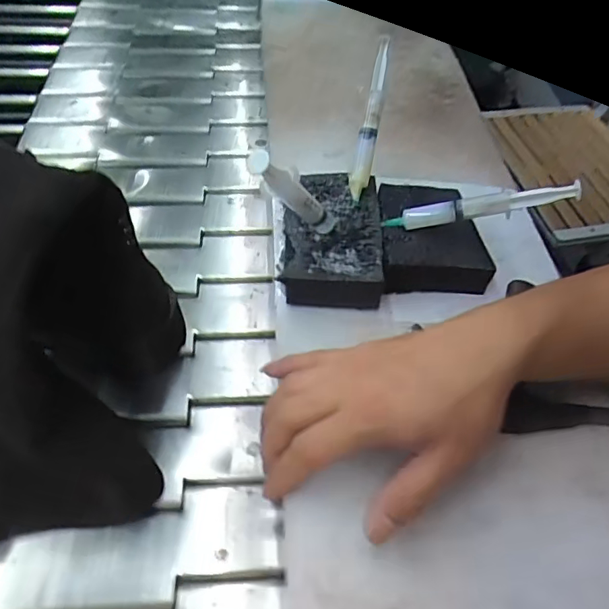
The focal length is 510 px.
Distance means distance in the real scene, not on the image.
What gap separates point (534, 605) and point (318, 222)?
0.277 meters

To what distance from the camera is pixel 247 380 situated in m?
0.419

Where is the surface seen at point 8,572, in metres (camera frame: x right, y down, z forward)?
(-0.194, 0.176, 0.333)

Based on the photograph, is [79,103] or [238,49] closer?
[79,103]

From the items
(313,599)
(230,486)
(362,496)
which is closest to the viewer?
(313,599)

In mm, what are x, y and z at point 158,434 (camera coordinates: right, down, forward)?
(-113, 101, 393)

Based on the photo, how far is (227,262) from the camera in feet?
1.670

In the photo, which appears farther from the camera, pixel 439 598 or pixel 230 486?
pixel 230 486

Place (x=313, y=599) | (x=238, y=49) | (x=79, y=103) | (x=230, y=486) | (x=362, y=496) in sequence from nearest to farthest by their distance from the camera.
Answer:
1. (x=313, y=599)
2. (x=362, y=496)
3. (x=230, y=486)
4. (x=79, y=103)
5. (x=238, y=49)

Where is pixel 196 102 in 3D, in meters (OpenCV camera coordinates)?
(-0.142, -0.265, 0.665)

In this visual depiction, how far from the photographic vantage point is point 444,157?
58.9 centimetres

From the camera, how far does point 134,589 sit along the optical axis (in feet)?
1.081

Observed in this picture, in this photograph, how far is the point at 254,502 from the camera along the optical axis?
1.188 feet

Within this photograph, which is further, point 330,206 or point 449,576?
point 330,206

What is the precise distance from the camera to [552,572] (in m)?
0.301

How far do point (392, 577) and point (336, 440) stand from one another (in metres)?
0.087

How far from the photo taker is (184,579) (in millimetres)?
334

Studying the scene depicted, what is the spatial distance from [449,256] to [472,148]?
0.886 ft

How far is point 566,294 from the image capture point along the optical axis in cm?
33.6

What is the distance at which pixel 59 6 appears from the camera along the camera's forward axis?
2.844 feet

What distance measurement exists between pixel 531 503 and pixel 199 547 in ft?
0.725

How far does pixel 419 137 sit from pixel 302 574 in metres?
0.453

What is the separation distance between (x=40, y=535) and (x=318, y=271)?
0.878ft
